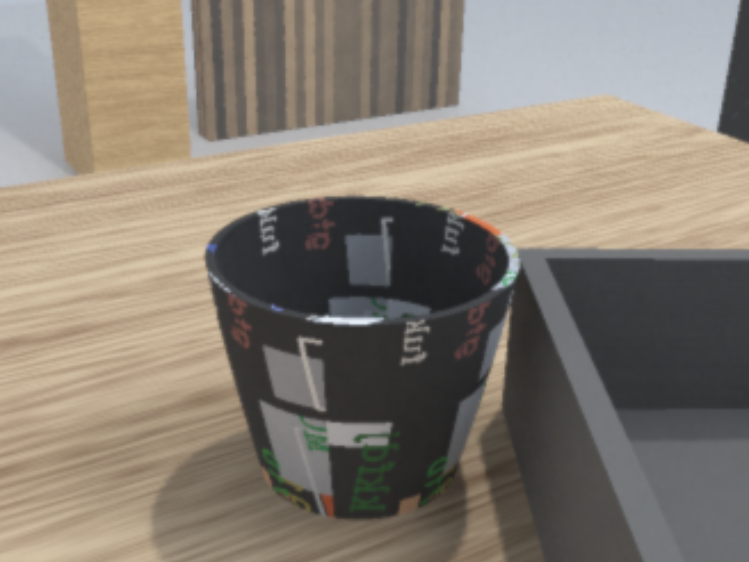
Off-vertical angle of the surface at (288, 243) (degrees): 9 degrees
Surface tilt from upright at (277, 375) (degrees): 10 degrees
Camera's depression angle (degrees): 25 degrees
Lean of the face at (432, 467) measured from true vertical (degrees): 13 degrees
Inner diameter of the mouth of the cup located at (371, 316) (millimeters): 81 millimetres
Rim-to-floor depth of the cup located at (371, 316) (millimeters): 66 millimetres
